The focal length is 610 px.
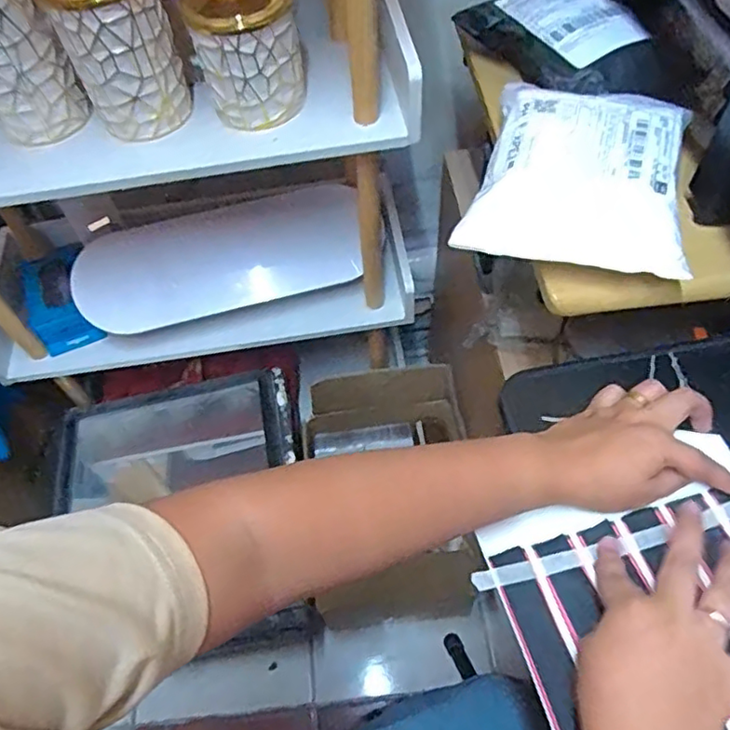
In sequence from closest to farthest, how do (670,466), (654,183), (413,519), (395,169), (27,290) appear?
(413,519), (670,466), (654,183), (27,290), (395,169)

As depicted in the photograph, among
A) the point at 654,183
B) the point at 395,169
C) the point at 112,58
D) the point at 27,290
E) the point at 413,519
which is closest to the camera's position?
the point at 413,519

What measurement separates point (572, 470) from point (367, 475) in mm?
147

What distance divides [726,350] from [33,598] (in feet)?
1.689

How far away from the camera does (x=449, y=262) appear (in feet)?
3.679

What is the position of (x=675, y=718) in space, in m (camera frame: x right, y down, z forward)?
(0.162, 0.185, 0.319)

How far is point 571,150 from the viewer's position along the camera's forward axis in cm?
49.1

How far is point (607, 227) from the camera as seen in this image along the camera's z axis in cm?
47.3

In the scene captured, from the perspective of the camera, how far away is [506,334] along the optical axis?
690mm

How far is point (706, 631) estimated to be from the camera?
341 millimetres

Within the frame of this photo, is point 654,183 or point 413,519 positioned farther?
point 654,183

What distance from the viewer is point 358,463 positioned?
37.1 cm

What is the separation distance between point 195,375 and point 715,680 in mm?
855

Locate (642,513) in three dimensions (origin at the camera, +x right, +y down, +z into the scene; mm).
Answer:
(199, 107, 439)

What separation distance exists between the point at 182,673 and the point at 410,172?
0.920 meters

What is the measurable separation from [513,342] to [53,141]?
53.1 cm

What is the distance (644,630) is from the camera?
0.342 meters

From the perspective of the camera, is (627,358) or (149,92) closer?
(627,358)

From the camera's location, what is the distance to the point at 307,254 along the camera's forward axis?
2.729 feet

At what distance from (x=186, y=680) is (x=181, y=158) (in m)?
0.853

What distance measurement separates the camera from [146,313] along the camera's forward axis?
818 mm

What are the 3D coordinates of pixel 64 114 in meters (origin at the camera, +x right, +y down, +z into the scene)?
(-0.305, -0.254, 0.619)
